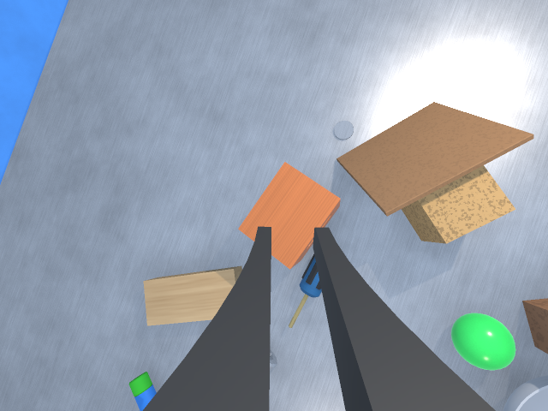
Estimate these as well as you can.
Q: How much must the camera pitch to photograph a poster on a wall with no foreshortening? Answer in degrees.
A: 76
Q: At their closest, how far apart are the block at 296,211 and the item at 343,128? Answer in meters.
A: 0.055
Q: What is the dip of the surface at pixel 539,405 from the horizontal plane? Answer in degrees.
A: 0
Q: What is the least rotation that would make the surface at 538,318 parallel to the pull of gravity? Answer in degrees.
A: 0
